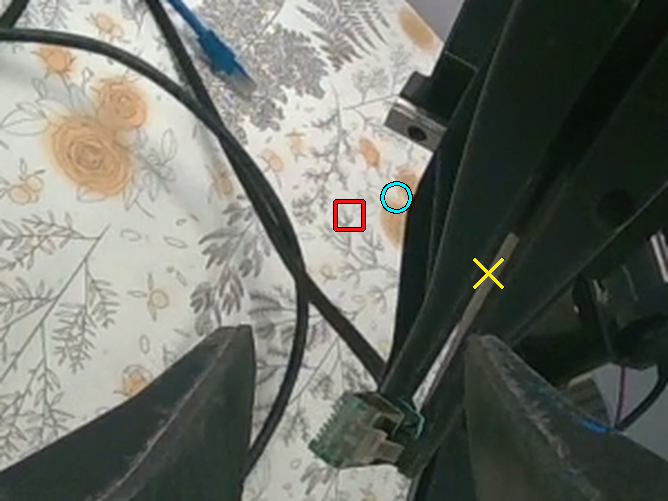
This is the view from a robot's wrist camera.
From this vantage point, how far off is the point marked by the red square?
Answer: 53.8 cm
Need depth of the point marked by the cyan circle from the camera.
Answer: 58.1 cm
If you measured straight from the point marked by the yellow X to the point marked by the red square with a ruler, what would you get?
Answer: 34.1 cm
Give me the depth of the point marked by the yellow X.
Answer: 19.9 cm
